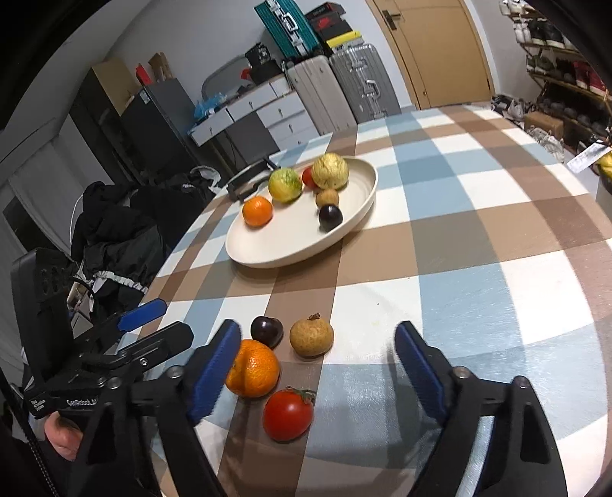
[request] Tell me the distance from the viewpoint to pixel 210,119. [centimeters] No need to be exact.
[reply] Around 158 centimeters.
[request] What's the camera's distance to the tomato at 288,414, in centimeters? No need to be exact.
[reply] Around 11 centimeters.
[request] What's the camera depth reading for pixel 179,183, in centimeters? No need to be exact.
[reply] Around 89 centimeters.
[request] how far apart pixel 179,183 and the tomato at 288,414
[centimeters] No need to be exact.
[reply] Around 109 centimeters.
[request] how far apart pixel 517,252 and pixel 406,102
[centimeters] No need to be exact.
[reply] Around 235 centimeters.
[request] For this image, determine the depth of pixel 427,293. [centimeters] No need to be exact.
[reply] Around 14 centimeters.
